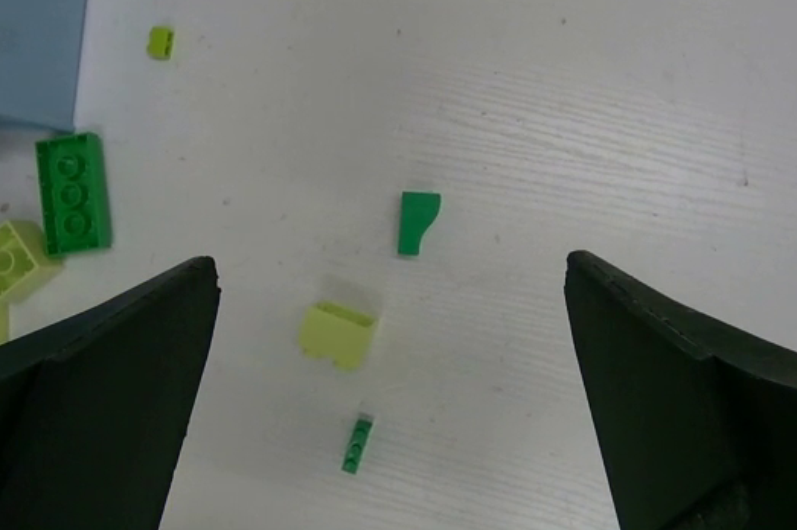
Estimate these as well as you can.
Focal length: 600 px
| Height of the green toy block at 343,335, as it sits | 30 mm |
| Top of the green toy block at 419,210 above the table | 15 mm |
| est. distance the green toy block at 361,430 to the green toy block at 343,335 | 57 mm |
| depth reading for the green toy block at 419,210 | 300 mm |
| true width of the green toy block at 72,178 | 35 mm |
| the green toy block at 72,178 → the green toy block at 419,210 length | 191 mm |
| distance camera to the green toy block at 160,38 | 330 mm |
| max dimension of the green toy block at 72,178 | 62 mm |
